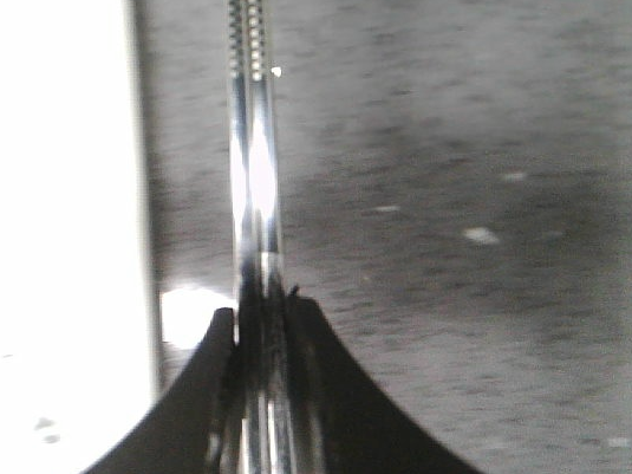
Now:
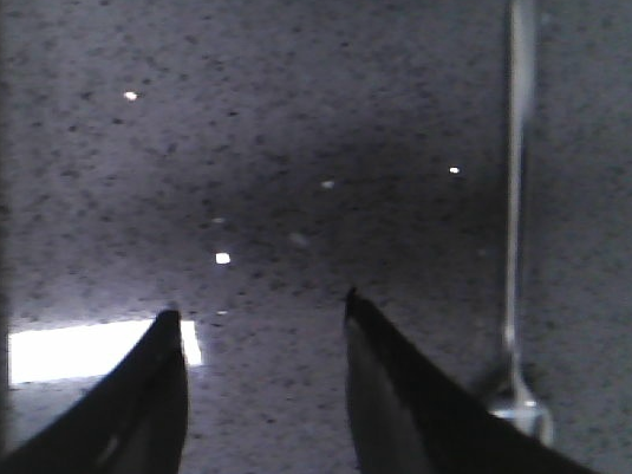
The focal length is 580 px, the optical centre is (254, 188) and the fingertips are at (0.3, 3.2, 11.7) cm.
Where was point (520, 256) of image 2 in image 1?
out of view
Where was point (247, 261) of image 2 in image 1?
[421, 255]
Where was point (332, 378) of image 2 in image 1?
[520, 392]
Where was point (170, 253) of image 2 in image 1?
[338, 240]
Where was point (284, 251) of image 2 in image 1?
[462, 247]
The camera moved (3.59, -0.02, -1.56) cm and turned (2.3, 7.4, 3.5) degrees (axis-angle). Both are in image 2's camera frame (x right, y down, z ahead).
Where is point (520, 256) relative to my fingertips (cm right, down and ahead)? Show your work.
Same point in image 1: out of view, so can't triangulate
Depth by eye ≈ 21.6 cm
Right of the camera = (x - centre x) * depth / focal length = (520 - 254) * 21.6 / 580 = 9.9 cm
Down from the camera = (y - centre y) * depth / focal length = (256 - 188) * 21.6 / 580 = 2.5 cm
From the fingertips = (right, down, depth) - fingertips = (9.9, 2.5, 21.6) - (0.3, 3.2, 11.7) = (9.6, -0.7, 9.9) cm
Would the fingertips close on that exact spot? no
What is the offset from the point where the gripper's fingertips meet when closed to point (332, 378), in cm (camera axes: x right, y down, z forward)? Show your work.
Same point in image 1: (520, 392)
Lens distortion: small
Corrected for the turn = (520, 392) rotated by (-2.3, -7.4, -3.5) degrees = (449, 394)
Parallax in x = 449 - 332 = 117 px
Pixels from centre = 449 - 254 = 195 px
Depth = (focal length * move right - pixels from centre * move ahead) / parallax = (580 * 3.59 - 195 * (-1.56)) / 117 = (2082.2 - (-304.2)) / 117 = 2386.4 / 117 = 20.4 cm
Right of the camera = (x - centre x) * depth / focal length = (332 - 254) * 20.4 / 580 = 2.7 cm
Down from the camera = (y - centre y) * depth / focal length = (378 - 188) * 20.4 / 580 = 6.7 cm
From the fingertips = (right, down, depth) - fingertips = (2.7, 6.7, 20.4) - (0.3, 3.2, 11.7) = (2.4, 3.5, 8.7) cm
Would the fingertips close on that exact spot? no
